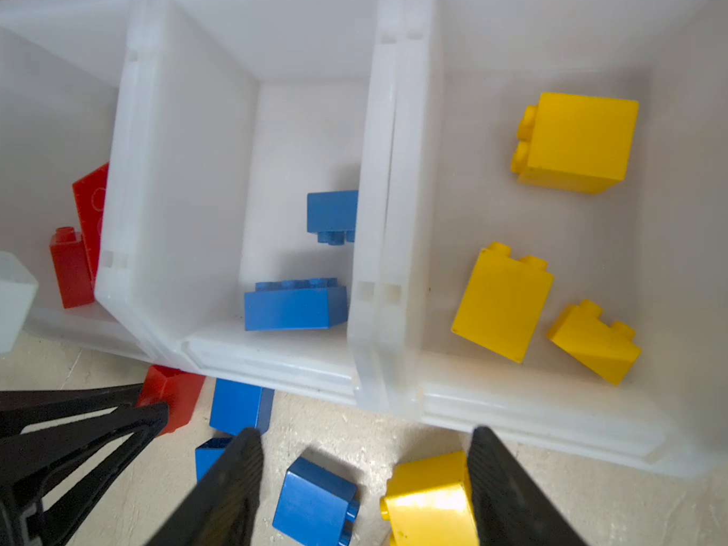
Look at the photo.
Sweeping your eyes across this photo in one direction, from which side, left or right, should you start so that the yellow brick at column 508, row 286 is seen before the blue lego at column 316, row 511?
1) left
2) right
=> 2) right
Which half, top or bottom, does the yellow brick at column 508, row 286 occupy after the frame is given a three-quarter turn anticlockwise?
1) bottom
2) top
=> 1) bottom
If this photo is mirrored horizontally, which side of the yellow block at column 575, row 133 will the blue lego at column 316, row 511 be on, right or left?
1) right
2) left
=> 1) right
